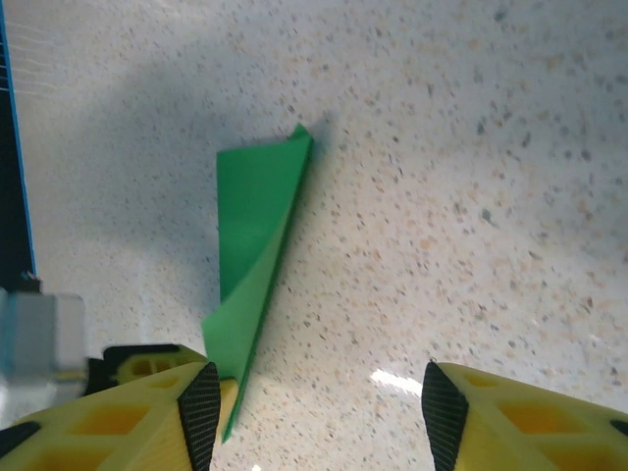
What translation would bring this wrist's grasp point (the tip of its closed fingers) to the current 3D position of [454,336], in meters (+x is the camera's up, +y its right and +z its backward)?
(-0.004, 0.054, -0.060)

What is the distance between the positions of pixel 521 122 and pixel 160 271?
284 mm

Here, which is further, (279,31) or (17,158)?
(17,158)

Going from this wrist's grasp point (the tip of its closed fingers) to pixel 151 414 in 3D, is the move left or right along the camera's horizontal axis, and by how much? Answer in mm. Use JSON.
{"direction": "left", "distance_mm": 30}

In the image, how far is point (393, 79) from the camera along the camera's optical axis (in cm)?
15.8

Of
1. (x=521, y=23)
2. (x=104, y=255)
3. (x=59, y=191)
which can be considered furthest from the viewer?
(x=59, y=191)

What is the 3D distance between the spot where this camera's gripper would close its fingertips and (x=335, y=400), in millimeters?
120

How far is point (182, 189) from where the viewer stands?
0.282 m

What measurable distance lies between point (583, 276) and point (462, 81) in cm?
7.8

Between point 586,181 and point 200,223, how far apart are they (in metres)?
0.224

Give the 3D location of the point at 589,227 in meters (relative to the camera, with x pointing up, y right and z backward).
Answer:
(0.004, 0.086, -0.119)

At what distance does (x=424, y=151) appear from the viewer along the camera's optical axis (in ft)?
0.501

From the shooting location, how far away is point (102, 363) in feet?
0.627

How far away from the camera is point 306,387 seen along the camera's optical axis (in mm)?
215

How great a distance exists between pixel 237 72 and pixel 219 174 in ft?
0.205

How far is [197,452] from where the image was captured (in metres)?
0.080

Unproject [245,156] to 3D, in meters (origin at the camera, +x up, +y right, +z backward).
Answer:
(0.049, -0.041, -0.226)

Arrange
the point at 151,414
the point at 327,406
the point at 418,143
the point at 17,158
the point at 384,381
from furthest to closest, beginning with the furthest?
the point at 17,158 → the point at 327,406 → the point at 384,381 → the point at 418,143 → the point at 151,414

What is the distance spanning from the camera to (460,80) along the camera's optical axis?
140mm

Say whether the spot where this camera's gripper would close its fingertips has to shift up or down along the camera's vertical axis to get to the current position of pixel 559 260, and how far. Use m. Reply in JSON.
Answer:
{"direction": "up", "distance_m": 0.028}

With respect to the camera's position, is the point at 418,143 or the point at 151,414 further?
the point at 418,143

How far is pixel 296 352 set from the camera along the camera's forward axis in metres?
0.217

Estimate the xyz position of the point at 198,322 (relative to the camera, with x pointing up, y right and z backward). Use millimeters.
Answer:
(-62, -87, -287)

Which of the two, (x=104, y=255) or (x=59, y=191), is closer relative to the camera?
(x=104, y=255)

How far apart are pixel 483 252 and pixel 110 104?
1.156ft

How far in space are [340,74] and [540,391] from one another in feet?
0.493

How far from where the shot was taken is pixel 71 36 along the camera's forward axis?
0.402 meters
